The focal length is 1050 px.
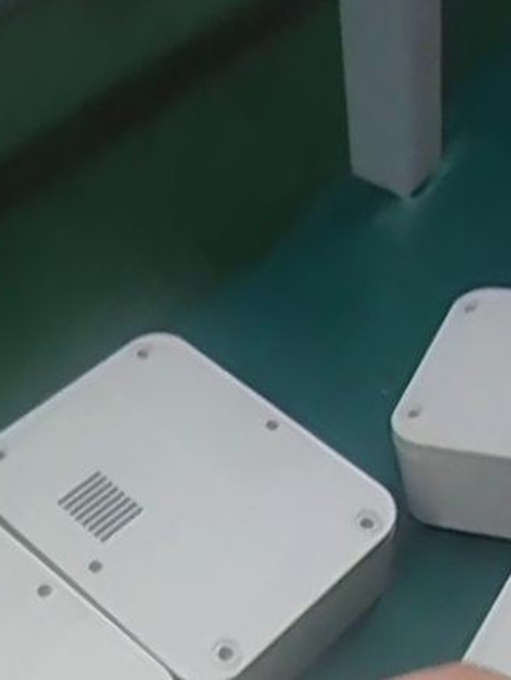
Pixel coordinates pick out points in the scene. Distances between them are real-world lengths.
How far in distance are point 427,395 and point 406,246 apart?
0.22m

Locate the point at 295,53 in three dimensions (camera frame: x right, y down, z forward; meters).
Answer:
(0.022, -0.149, 0.578)

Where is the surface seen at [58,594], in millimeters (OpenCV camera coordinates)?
(-62, 80, 326)

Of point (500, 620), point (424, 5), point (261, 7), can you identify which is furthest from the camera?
point (261, 7)

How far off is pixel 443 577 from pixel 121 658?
139 millimetres

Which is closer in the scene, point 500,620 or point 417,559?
point 500,620

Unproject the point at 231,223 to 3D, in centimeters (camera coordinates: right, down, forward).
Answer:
(-1.4, -7.0, 65.7)

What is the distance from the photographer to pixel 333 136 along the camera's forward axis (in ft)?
1.93

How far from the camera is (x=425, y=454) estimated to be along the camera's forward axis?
1.235 ft

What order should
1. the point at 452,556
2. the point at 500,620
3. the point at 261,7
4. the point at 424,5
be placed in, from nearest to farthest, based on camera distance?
the point at 500,620, the point at 452,556, the point at 424,5, the point at 261,7

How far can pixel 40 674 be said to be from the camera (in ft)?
1.01

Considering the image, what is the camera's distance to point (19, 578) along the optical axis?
0.33m

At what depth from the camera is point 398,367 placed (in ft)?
2.08

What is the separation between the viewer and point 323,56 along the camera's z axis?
567 millimetres

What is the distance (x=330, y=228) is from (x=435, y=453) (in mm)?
268

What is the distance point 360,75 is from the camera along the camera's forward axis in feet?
1.84

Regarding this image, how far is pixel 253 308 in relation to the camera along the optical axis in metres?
0.68

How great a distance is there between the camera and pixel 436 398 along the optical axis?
39.1 cm

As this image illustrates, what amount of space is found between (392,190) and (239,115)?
0.331ft

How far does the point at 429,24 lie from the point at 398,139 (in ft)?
0.19

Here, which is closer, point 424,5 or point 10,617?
point 10,617

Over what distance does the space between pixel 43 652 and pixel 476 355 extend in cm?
19.9
